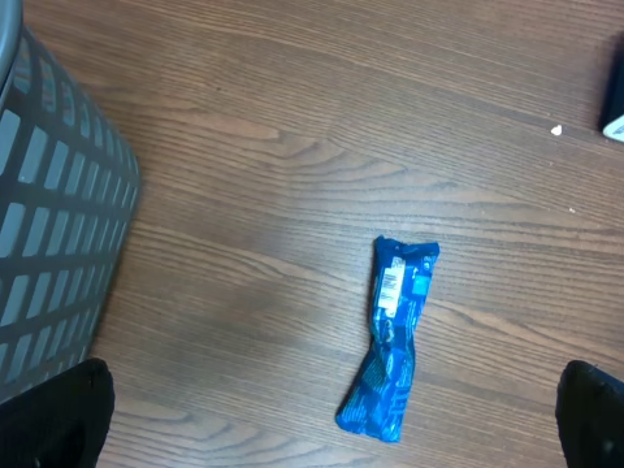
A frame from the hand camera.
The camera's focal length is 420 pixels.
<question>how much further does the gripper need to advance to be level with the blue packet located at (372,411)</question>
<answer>203 mm</answer>
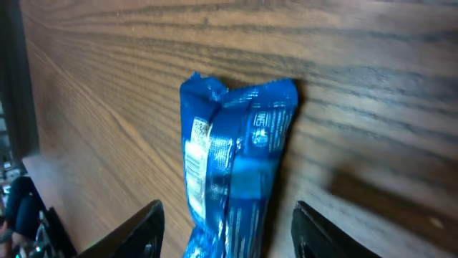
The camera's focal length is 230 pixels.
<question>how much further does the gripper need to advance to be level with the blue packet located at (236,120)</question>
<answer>19 mm</answer>
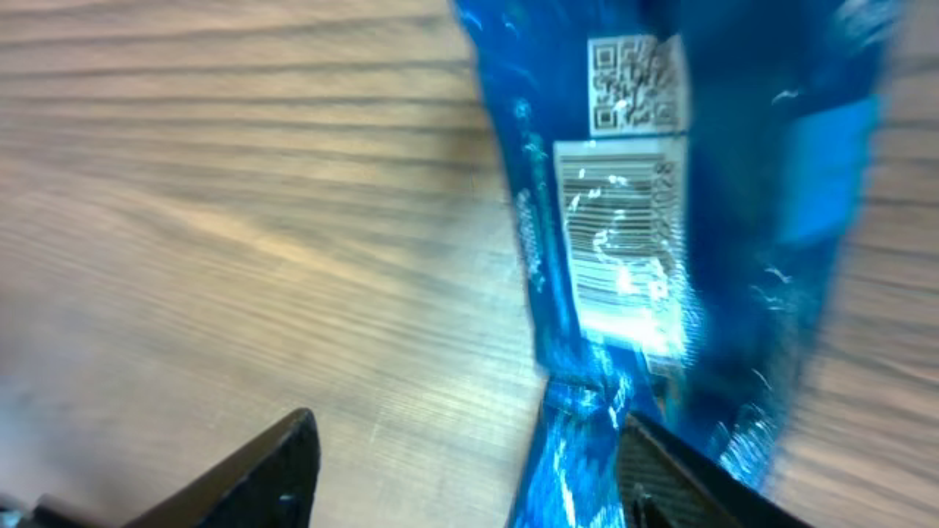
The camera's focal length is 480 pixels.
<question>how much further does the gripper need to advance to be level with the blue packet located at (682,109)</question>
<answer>14 mm</answer>
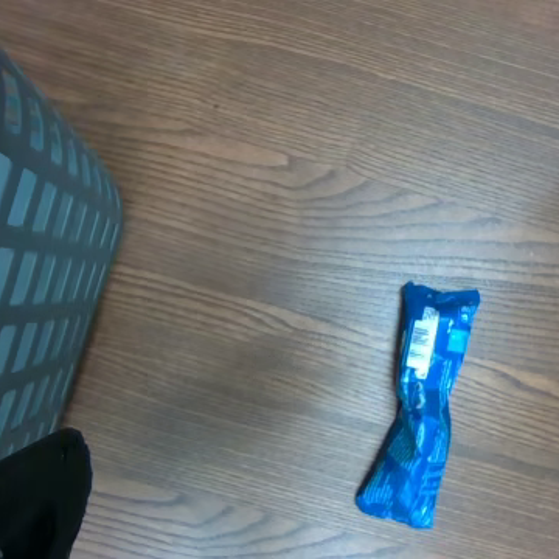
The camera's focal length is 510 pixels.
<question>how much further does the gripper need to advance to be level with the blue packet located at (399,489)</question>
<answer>203 mm</answer>
